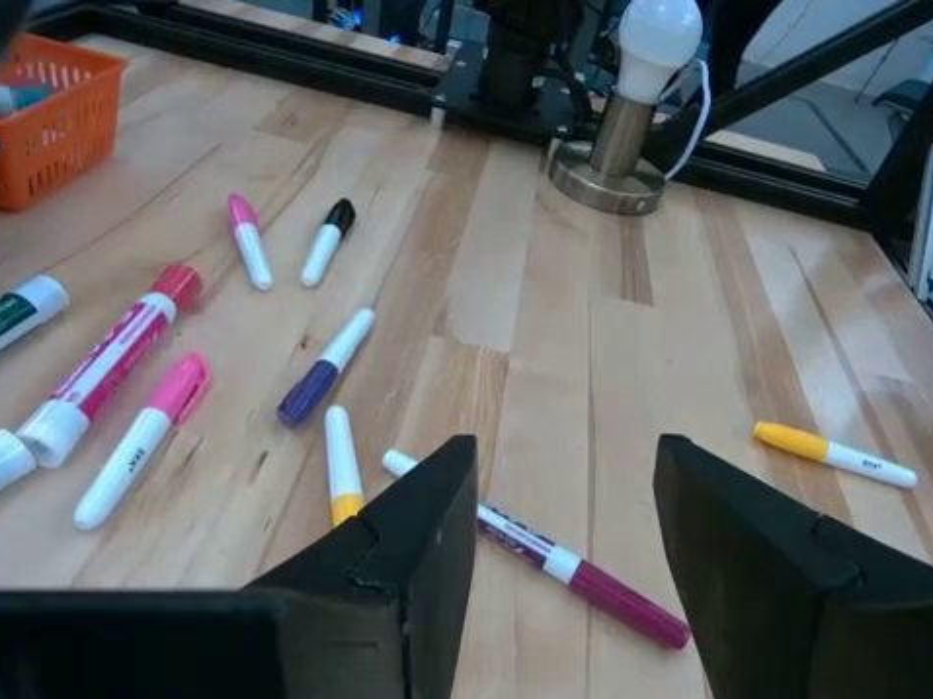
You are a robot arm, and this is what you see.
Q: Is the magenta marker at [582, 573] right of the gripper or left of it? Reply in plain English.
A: To reach the magenta marker at [582, 573], the hand has to go right.
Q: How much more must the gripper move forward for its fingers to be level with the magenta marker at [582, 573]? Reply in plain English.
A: The axial distance from the jaws to the magenta marker at [582, 573] is 3.9 in.
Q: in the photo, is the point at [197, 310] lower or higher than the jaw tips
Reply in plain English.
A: In the photo, the point at [197, 310] appears higher than the jaw tips.
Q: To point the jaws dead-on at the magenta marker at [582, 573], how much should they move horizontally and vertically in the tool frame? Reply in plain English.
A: The in-plane displacement from the gripper axis to the magenta marker at [582, 573] amounts to 0.6 in right and 4.0 in down.
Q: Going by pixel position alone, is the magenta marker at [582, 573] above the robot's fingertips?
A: No.
